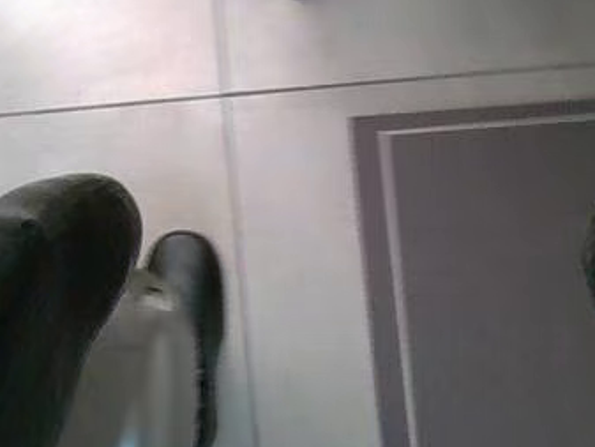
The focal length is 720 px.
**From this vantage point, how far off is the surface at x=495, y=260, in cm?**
62.6 cm.

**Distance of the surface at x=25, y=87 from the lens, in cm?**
62.5 cm.

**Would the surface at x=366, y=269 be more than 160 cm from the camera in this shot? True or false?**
False.

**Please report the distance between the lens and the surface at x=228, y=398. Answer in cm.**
62.8 cm.

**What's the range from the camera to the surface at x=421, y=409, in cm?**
63.1 cm.

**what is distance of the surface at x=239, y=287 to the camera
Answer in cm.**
62.8 cm.

